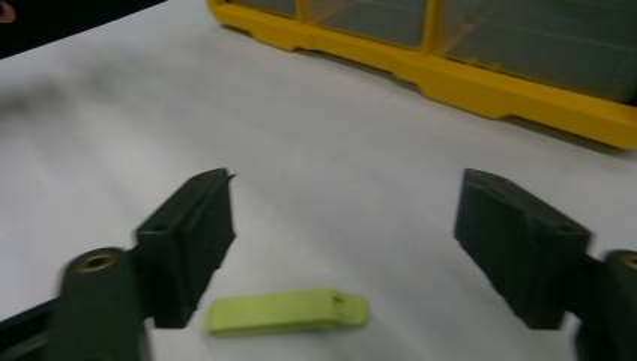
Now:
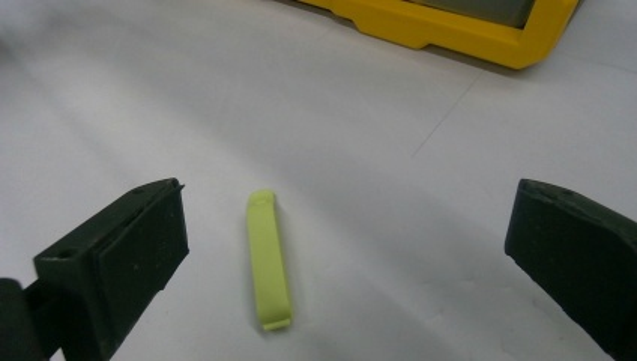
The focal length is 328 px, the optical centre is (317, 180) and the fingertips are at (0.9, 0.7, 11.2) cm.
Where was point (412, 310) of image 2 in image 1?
out of view
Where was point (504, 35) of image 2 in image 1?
[607, 111]
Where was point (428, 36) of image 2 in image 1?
[510, 107]
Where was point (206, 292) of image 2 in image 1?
out of view
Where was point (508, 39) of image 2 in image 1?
[614, 116]
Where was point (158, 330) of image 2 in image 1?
out of view
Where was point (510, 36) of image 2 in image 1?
[616, 113]
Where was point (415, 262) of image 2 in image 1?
out of view
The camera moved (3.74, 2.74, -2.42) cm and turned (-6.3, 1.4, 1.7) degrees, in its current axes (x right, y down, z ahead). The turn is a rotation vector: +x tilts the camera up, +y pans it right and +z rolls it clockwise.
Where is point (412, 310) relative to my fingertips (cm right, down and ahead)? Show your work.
Match in image 1: out of view, so can't triangulate
Depth ≈ 13.4 cm
Right of the camera = (x - centre x) · depth / focal length = (412 - 317) · 13.4 / 328 = 3.9 cm
Down from the camera = (y - centre y) · depth / focal length = (310 - 180) · 13.4 / 328 = 5.3 cm
Offset = (right, down, depth) - fingertips = (3.9, 5.3, 13.4) - (0.9, 0.7, 11.2) = (3.0, 4.6, 2.2) cm
Between the fingers? no
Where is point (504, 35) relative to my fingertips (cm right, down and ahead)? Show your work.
Match in image 1: (607, 111)
Lens distortion: small
Corrected for the turn = (607, 111) rotated by (6.3, -1.4, -1.7) degrees = (599, 66)
Parallax in x = 599 - 504 = 95 px
Pixels from centre = 599 - 317 = 282 px
Depth = (focal length · move right - pixels from centre · move ahead) / parallax = (328 · 3.74 - 282 · (-2.42)) / 95 = (1226.72 - (-682.44)) / 95 = 1909.16 / 95 = 20.1 cm
Right of the camera = (x - centre x) · depth / focal length = (504 - 317) · 20.1 / 328 = 11.5 cm
Down from the camera = (y - centre y) · depth / focal length = (35 - 180) · 20.1 / 328 = -8.9 cm
Offset = (right, down, depth) - fingertips = (11.5, -8.9, 20.1) - (0.9, 0.7, 11.2) = (10.6, -9.6, 8.9) cm
Between the fingers? no
